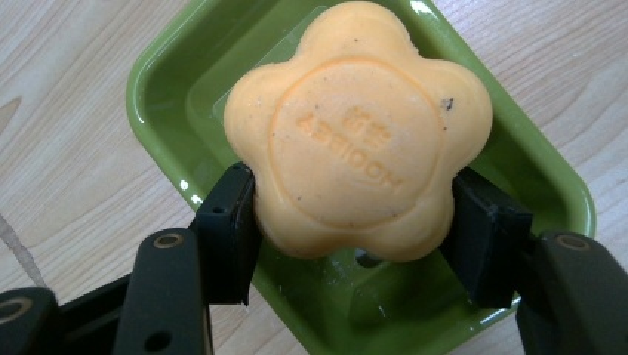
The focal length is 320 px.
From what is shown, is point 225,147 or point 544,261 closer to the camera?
point 544,261

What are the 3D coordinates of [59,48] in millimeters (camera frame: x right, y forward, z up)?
(-114, 143, 58)

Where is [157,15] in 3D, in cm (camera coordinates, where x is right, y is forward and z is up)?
(-6.6, 13.4, 6.8)

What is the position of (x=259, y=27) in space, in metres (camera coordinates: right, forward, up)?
(-0.019, 0.113, 0.053)

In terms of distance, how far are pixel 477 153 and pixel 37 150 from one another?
186mm

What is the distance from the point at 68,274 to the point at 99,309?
120mm

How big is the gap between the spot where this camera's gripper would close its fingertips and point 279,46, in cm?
5.8

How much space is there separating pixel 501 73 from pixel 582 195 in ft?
0.170

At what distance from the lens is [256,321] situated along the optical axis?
14.1 cm

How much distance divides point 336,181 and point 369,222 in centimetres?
1.2

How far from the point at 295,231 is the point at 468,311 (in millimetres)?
61

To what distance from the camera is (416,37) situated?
0.296ft

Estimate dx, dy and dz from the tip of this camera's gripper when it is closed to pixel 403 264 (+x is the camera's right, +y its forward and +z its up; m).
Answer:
(0.024, 0.010, -0.031)

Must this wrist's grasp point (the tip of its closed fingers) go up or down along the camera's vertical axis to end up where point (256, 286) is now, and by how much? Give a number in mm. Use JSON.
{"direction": "down", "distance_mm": 27}

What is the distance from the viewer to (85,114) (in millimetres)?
145

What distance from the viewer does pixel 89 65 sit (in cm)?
14.2

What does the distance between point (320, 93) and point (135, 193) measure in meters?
0.115

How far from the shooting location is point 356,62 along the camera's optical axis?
0.067m

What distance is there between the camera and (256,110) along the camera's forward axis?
72 mm

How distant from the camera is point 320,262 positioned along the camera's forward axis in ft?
0.409

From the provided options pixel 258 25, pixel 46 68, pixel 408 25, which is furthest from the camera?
pixel 46 68

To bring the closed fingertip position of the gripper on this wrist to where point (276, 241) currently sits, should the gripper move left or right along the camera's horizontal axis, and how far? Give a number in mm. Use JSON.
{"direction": "left", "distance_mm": 19}

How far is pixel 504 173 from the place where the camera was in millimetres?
98

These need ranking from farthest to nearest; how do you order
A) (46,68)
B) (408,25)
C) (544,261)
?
(46,68)
(408,25)
(544,261)

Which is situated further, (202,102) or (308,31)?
(202,102)

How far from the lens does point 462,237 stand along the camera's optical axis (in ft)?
0.260

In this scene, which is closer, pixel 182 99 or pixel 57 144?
pixel 182 99
